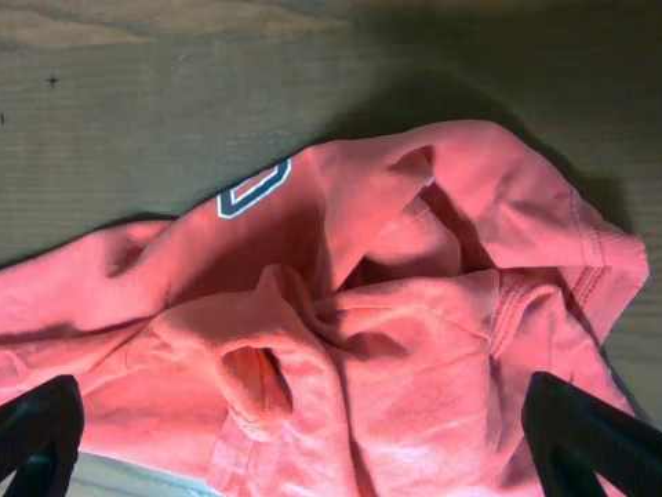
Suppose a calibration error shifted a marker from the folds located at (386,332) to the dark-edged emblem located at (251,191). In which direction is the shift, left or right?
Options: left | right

left

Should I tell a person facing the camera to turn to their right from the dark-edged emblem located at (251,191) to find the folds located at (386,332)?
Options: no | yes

no

